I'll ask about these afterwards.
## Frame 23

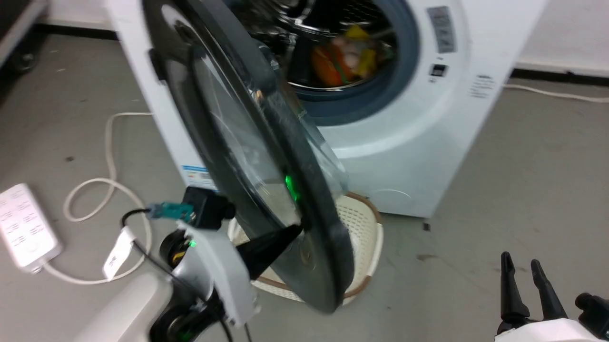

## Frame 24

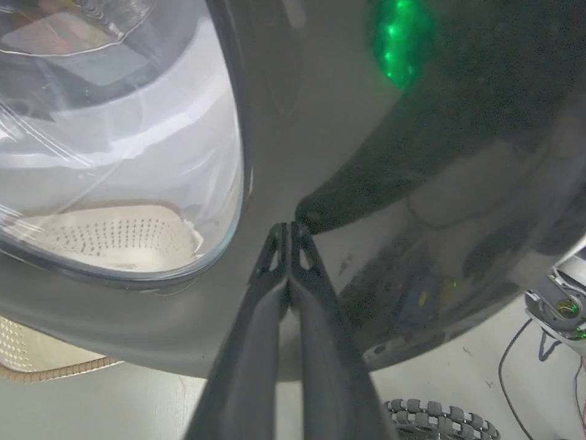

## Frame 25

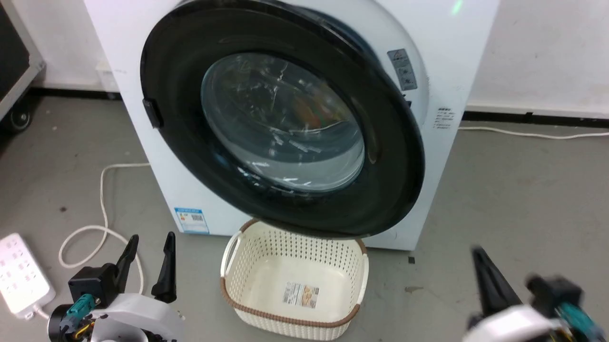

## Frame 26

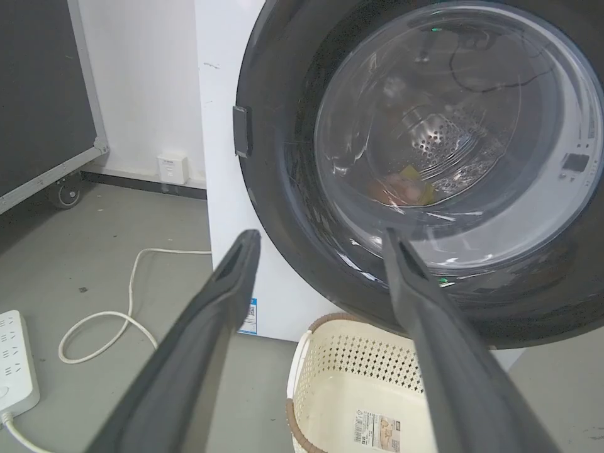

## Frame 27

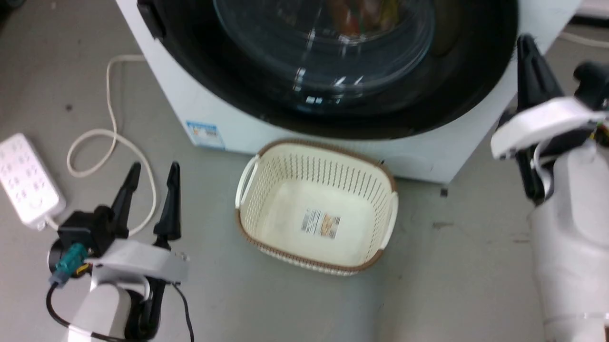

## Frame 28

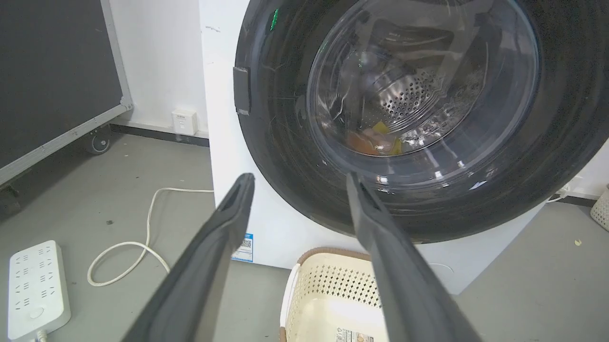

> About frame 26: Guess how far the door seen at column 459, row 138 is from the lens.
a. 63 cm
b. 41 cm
b
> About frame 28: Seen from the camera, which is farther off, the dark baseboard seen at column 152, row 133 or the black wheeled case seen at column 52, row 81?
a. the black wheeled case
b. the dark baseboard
b
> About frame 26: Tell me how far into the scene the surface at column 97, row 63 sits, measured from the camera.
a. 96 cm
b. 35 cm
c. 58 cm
a
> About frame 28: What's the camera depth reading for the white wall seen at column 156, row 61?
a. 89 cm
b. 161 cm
a
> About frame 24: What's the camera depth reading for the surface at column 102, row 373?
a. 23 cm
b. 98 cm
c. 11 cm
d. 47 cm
d
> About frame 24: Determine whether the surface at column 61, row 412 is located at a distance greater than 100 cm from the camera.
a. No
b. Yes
a
